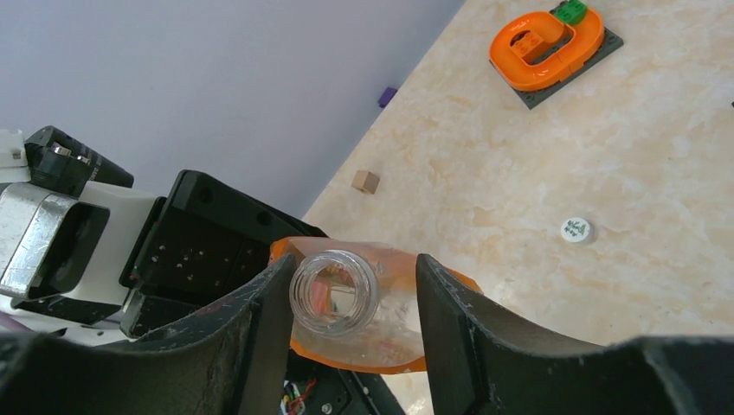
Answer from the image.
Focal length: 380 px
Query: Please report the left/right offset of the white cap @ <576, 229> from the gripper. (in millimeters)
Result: right 230mm
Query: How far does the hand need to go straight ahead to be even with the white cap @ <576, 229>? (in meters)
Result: 0.161m
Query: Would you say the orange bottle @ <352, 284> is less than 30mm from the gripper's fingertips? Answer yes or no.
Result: yes
